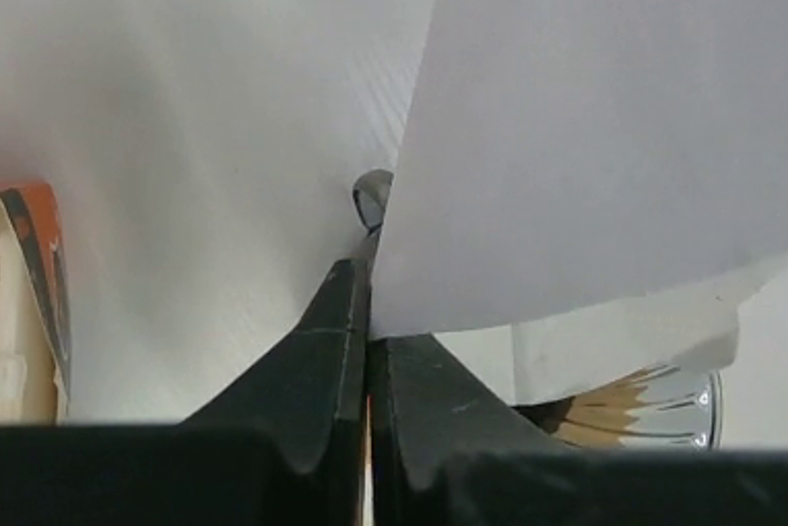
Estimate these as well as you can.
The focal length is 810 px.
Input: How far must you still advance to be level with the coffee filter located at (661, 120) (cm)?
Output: 1.2 cm
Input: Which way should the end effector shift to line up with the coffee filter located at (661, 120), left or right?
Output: Right
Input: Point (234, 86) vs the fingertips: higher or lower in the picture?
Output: Higher
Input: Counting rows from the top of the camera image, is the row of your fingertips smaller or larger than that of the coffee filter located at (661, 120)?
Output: Larger
